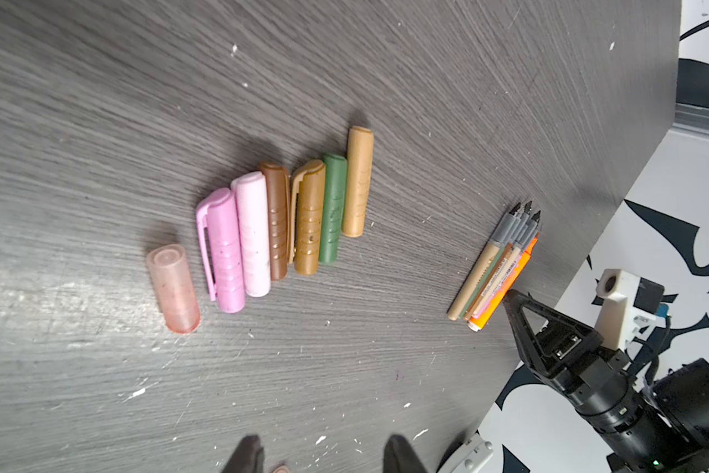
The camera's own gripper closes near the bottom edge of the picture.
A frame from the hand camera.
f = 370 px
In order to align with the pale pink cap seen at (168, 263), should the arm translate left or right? left
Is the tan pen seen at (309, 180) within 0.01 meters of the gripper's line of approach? nope
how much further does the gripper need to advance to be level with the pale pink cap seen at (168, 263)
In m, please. 0.071
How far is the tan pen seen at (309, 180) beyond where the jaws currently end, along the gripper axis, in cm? 11.1
